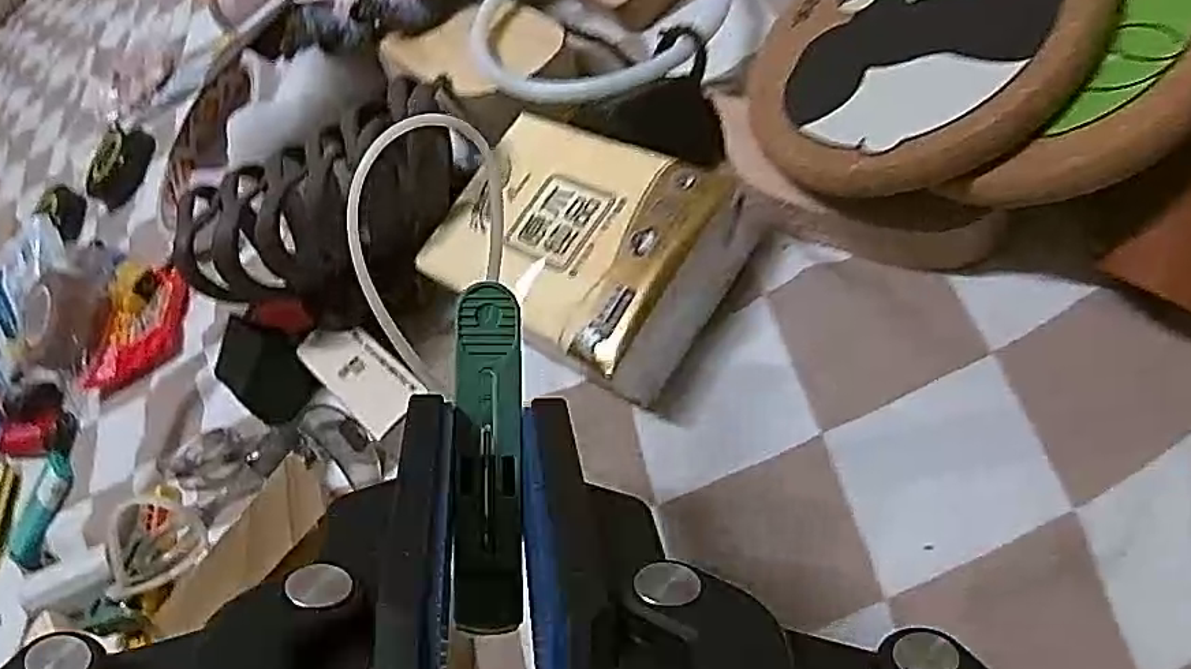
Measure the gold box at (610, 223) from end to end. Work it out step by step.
Physical size ≈ 5.2 cm
Edge pixels: (536, 346), (652, 156)
Apparent size = sqrt((652 - 536)^2 + (346 - 156)^2) = 223 px
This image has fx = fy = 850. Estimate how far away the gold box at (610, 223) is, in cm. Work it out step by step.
Distance from the camera = focal length * physical size / apparent size = 850 * 5.2 / 223 = 19.8 cm
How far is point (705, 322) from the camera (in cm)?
19.0
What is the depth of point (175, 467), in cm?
27.2
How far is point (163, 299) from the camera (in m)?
0.339
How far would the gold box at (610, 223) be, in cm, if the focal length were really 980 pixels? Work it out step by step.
Distance from the camera = focal length * physical size / apparent size = 980 * 5.2 / 223 = 22.9 cm
